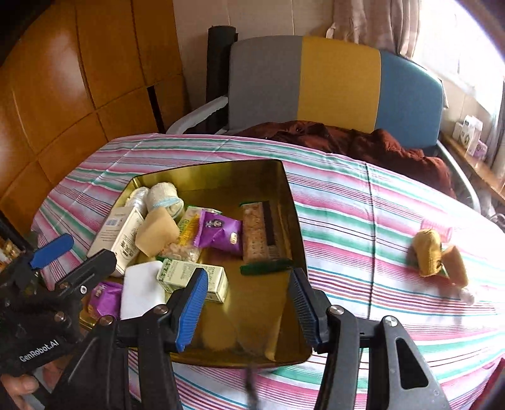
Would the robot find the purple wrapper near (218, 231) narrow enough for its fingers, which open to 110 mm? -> yes
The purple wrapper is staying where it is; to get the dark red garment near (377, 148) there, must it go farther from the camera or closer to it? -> closer
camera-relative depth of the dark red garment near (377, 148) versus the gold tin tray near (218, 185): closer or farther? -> farther
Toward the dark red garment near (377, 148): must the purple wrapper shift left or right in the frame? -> right
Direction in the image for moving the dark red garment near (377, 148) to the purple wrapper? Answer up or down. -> down
